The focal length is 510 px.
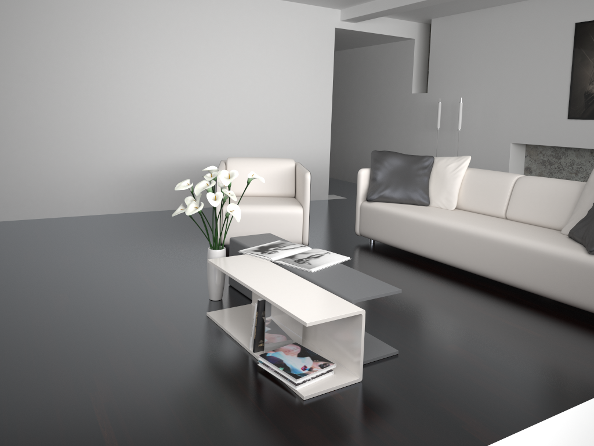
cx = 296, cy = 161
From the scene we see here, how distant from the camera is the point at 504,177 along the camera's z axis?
4067 millimetres

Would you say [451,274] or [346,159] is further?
[346,159]

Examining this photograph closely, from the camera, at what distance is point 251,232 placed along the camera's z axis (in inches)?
160

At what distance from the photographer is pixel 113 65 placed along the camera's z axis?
17.4 feet

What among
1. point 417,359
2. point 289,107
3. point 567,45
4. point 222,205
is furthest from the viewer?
point 289,107

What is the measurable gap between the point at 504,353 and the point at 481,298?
77 cm

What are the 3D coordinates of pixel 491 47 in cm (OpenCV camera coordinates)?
(237, -140, 625)

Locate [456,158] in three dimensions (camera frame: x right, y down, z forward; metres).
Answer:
(1.39, -0.03, 4.46)

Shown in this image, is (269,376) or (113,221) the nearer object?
(269,376)

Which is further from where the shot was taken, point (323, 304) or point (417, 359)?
point (417, 359)

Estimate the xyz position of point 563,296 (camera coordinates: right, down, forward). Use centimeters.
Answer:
(156, 79, 300)

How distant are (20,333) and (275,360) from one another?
130cm

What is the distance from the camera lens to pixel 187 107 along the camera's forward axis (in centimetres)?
575

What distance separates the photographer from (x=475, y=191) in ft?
13.8

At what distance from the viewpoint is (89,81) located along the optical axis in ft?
17.1

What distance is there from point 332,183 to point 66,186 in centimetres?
447

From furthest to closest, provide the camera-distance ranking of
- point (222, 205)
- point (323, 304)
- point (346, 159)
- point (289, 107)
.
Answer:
1. point (346, 159)
2. point (289, 107)
3. point (222, 205)
4. point (323, 304)

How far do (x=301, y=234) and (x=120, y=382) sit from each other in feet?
7.20

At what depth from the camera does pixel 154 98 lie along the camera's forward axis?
555cm

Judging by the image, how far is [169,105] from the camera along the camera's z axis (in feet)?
18.5

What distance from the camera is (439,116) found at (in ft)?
22.0

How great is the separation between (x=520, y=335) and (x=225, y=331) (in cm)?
154

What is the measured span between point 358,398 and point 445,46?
225 inches
